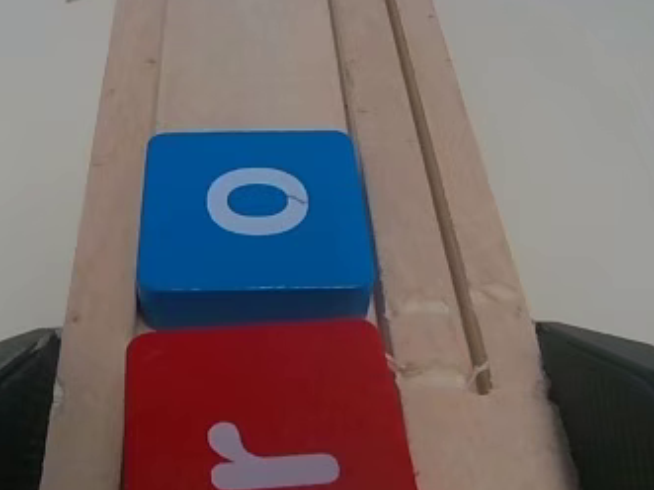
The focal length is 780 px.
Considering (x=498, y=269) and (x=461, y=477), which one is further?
(x=498, y=269)

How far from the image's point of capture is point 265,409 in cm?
8.9

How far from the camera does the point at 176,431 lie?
8.6 centimetres

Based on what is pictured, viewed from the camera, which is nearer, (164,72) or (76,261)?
(76,261)

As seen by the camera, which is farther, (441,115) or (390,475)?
(441,115)

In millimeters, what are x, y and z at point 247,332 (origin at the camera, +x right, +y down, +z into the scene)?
(-10, 11, 97)

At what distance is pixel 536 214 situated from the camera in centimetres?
12.6

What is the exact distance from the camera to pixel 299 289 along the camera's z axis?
10.2 centimetres

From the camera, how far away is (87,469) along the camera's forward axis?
0.087 m

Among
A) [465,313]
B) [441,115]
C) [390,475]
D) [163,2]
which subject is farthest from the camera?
[163,2]

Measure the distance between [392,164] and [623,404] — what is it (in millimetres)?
54

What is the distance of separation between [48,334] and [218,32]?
78 mm

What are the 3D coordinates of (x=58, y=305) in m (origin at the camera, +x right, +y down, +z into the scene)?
(-0.040, 0.009, 0.112)

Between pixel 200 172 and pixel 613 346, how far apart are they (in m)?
0.061

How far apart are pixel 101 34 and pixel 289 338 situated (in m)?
0.093

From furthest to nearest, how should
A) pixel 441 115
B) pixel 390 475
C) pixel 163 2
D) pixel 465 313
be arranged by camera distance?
pixel 163 2
pixel 441 115
pixel 465 313
pixel 390 475

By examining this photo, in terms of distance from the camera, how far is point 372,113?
0.438ft

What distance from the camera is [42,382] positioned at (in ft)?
0.294

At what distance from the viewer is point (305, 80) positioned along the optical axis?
142mm

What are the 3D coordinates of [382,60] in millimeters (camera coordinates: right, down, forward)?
(10, -33, 144)

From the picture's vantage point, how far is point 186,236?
0.108 meters

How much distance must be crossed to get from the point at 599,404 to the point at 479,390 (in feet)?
0.052

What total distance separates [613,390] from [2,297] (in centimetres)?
8.4
